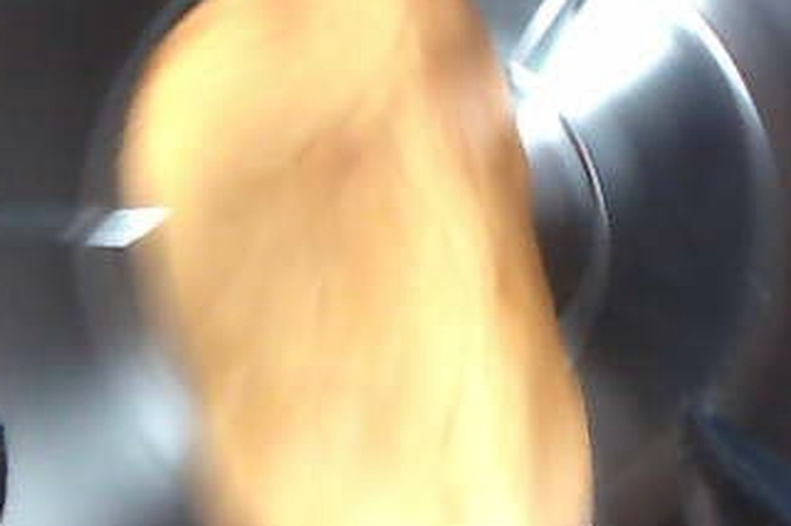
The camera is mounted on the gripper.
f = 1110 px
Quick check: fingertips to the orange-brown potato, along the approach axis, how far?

0.017 m

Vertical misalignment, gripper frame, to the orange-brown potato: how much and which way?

0.009 m up

